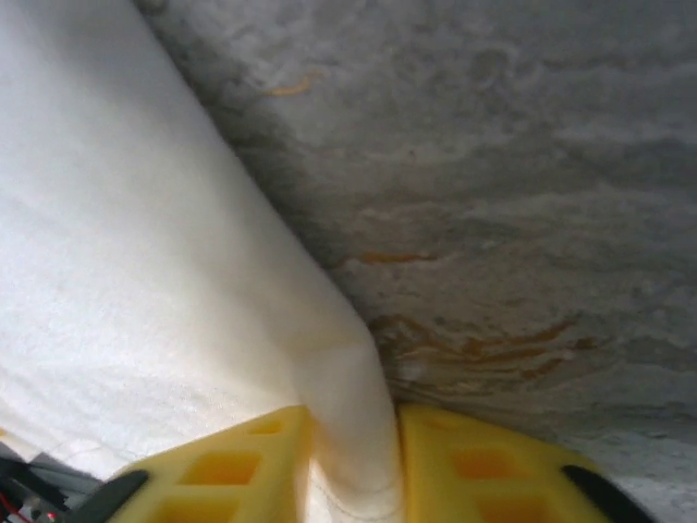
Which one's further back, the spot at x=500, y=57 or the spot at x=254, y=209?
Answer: the spot at x=254, y=209
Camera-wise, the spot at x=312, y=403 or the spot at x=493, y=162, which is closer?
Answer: the spot at x=493, y=162
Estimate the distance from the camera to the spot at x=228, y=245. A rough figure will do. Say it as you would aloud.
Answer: seven centimetres
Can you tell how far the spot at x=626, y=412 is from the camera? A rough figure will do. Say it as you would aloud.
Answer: seven centimetres
